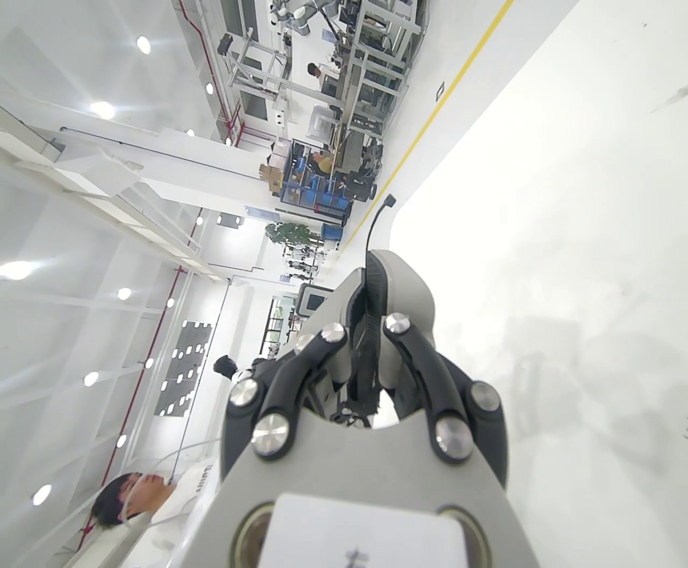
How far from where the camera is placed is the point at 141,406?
16.988 ft

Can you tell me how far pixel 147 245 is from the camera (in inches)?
199.57

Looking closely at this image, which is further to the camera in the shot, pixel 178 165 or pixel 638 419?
pixel 178 165

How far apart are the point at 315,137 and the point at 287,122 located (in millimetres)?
1663

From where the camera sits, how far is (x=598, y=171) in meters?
0.196

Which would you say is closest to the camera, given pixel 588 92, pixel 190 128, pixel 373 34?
pixel 588 92

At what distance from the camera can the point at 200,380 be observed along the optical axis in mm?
5635

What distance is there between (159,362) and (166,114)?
17.819 ft

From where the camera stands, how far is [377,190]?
371.0 cm

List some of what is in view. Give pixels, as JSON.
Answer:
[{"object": "black zip tie", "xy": [389, 201]}]

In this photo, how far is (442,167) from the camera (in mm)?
464

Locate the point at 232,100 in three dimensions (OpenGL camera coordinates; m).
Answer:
(-3.329, 4.164, -6.028)

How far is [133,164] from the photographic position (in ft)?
13.745

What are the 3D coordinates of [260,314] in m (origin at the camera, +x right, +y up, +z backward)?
(-2.818, -1.326, -6.453)

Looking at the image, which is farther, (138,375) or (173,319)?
(173,319)

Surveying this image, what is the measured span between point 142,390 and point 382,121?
24.008ft

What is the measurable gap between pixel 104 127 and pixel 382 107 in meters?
4.555

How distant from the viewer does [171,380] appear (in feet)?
17.968
